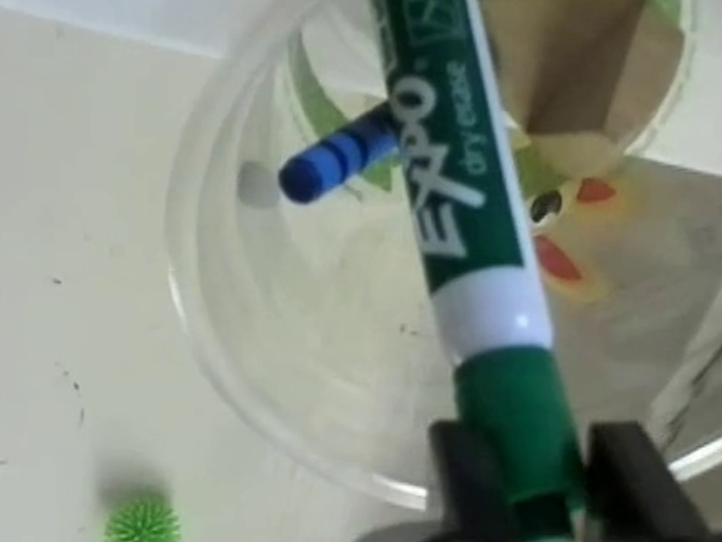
From the camera, how far is the marker at pixel <457, 120> in cm? -> 19.1 centimetres
Tell me how far it is between the brown faceted block at pixel <577, 47> and the green spiky ball at pixel <141, 536>. Use cm. -> 45.7 centimetres
the brown faceted block at pixel <577, 47> or the green spiky ball at pixel <141, 536> nearer to camera -> the brown faceted block
Which is more close to camera, pixel <681, 203> or pixel <459, 133>? -> pixel <459, 133>
